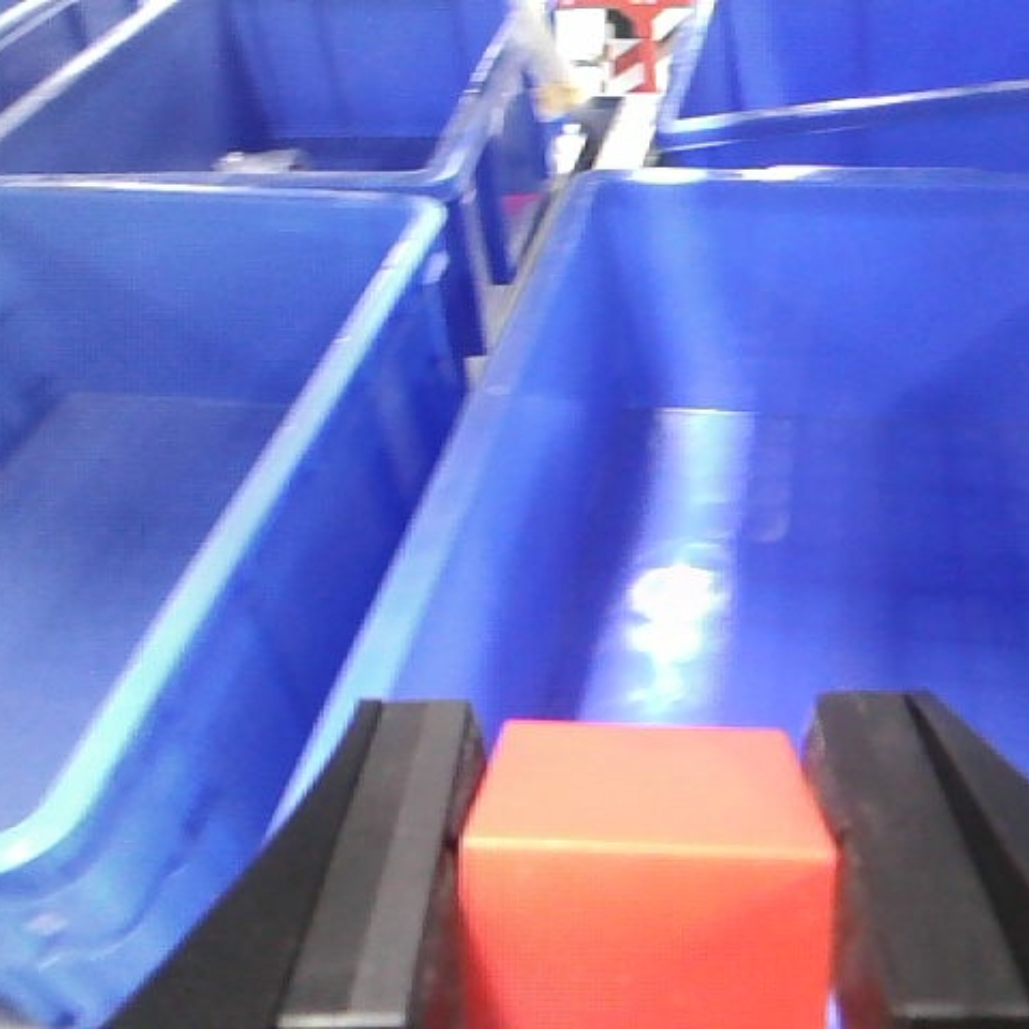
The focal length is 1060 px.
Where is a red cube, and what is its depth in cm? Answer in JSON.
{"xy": [646, 869], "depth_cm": 9.0}
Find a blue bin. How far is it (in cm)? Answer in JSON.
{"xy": [206, 391], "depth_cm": 73.4}
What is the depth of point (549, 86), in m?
0.81
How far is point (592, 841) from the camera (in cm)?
9.0
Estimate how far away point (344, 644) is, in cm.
51.8
